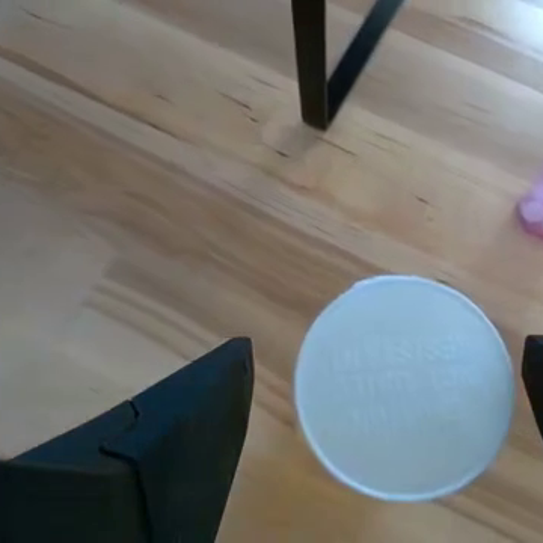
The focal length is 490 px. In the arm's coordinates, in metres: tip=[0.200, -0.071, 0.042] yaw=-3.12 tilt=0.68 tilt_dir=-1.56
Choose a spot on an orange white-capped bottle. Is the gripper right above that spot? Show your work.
Orange white-capped bottle: pixel (404, 386)
Going straight down, the gripper lands at: (393, 356)
Gap right in the picture ≈ 0.000 m
Gap up in the picture ≈ -0.008 m
Picture right, in the arm's axes = (cos(yaw), sin(yaw)) = (cos(-3.12), sin(-3.12)) = (-1.000, -0.022)
Picture up, in the arm's axes = (-sin(yaw), cos(yaw)) = (0.022, -1.000)
Move = gap right × picture right + gap up × picture up = 0.000 × (-1.000, -0.022) + (-0.008) × (0.022, -1.000) = (0.000, 0.008) m
New position = tip + move = (0.200, -0.071) + (0.000, 0.008) = (0.200, -0.063) m
Length of the move = √(0.000² + 0.008²) = 0.008 m
Lined up (within 0.02 m)? 0.008 < 0.02, so yes
